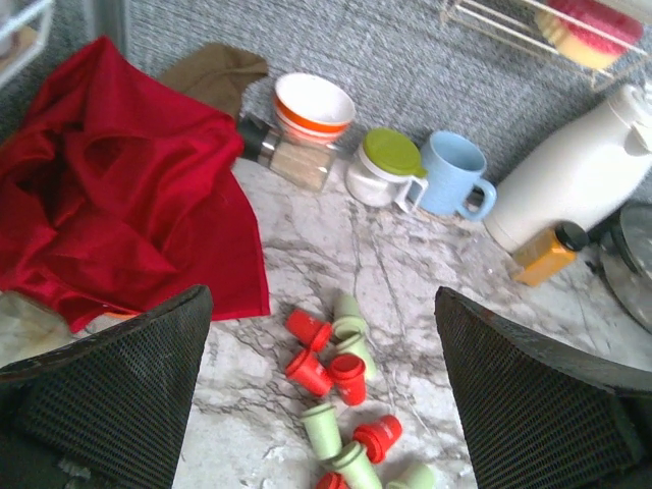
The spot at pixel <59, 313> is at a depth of 13in.
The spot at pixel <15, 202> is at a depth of 13in.
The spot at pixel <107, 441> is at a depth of 3in.
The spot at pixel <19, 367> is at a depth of 3in.
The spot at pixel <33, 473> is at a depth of 3in.
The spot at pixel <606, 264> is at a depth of 25in.
